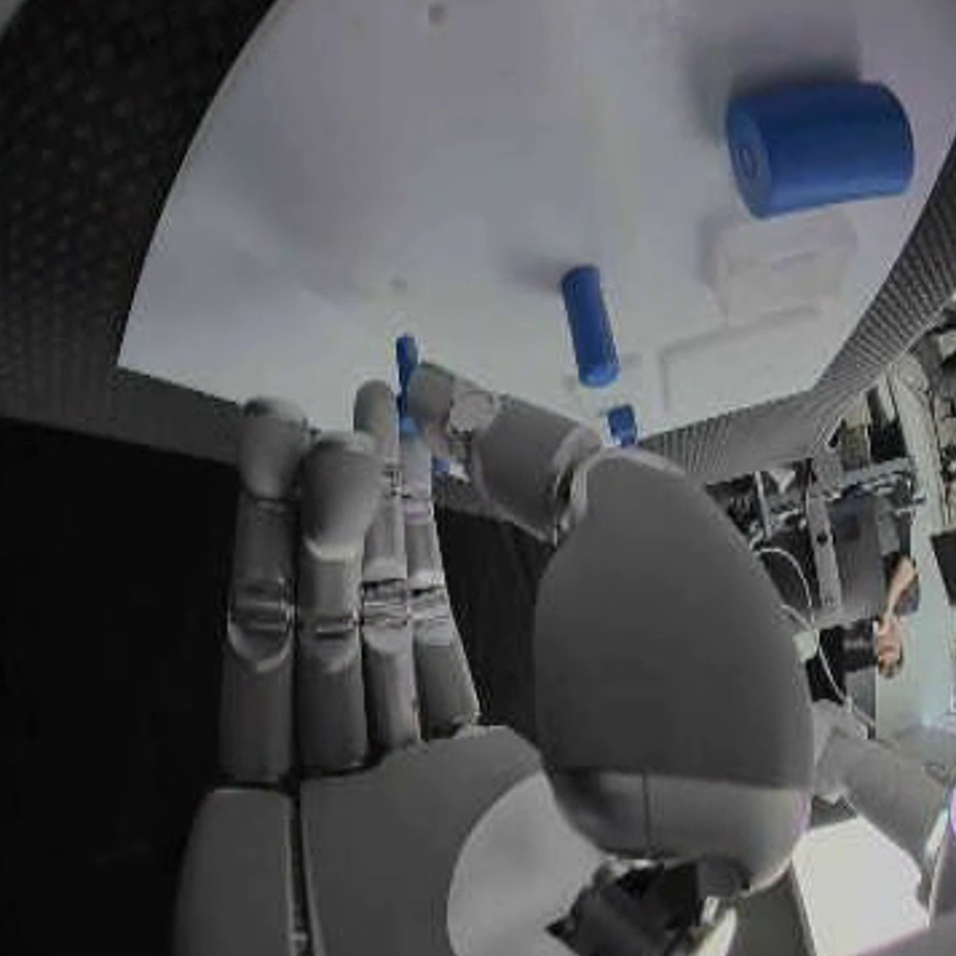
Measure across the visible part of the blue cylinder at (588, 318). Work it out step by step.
True size: about 4.1 cm
Edges: (579, 269), (602, 385)
Size in pixels = sqrt((602 - 579)^2 + (385 - 269)^2) = 118 px
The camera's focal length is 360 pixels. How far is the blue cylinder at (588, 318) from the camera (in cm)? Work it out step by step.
Depth = focal length * true size / size in pixels = 360 * 4.1 / 118 = 12.5 cm
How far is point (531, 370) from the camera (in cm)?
21.8
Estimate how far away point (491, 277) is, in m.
0.141
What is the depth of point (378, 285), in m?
0.133
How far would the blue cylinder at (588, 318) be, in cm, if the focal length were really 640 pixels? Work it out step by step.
Depth = focal length * true size / size in pixels = 640 * 4.1 / 118 = 22.2 cm
